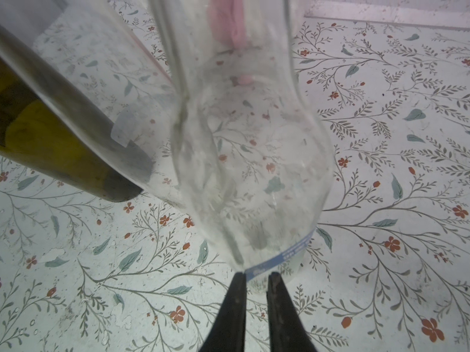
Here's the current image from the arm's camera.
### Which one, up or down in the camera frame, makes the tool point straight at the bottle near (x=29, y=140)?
up

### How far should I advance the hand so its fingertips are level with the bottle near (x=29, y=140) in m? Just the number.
0.106

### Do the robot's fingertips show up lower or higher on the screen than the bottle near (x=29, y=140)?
lower

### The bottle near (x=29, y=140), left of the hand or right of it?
left

